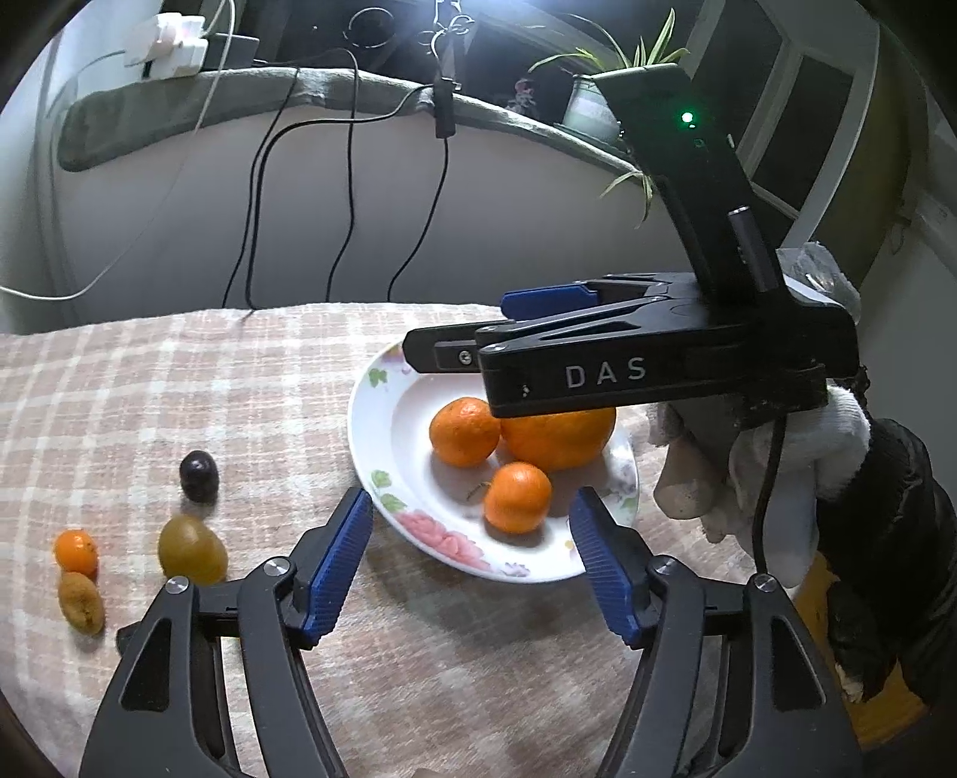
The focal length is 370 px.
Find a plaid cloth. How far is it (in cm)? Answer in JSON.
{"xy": [447, 671], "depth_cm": 13.3}
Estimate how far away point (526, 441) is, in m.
0.202
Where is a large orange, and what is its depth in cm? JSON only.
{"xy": [553, 441], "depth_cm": 19.6}
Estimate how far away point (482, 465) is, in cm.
21.8
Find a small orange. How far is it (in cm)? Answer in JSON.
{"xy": [463, 430], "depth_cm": 19.3}
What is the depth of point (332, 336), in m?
0.264
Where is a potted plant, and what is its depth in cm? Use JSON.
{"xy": [590, 117], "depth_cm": 41.7}
